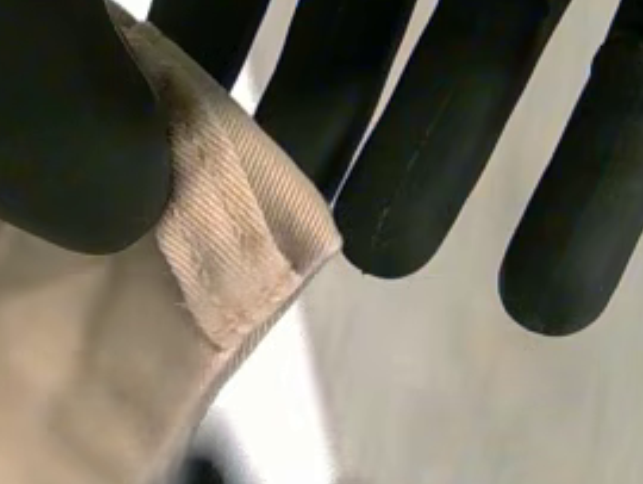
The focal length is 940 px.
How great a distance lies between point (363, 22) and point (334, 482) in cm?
53.3

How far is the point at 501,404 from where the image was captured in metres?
0.610

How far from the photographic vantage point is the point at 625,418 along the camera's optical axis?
58.7cm

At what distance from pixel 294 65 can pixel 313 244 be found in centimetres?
4.2

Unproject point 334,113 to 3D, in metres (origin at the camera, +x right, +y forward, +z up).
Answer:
(0.002, 0.143, 0.019)

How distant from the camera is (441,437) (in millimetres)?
623

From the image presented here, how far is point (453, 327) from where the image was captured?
0.616m

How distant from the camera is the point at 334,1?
14.1cm

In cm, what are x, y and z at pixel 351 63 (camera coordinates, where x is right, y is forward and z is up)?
(0.4, 14.3, 2.6)

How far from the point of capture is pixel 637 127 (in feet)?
0.421

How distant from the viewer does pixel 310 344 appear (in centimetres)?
64.5

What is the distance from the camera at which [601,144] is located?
13.0 centimetres

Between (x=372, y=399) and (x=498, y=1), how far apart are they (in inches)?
20.40

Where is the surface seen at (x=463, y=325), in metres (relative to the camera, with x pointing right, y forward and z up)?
(0.091, 0.613, -0.055)

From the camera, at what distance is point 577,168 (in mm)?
131
